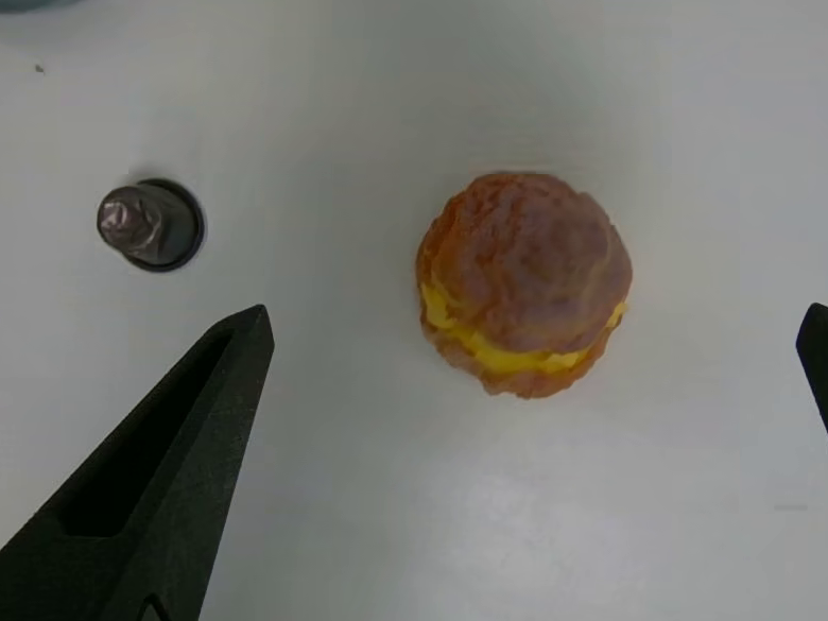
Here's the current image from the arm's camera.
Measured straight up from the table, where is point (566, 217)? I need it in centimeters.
It's 5.5 centimetres up.
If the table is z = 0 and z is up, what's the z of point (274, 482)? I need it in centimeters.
It's 0.0 centimetres up.
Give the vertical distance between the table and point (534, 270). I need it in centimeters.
Its height is 6.1 centimetres.
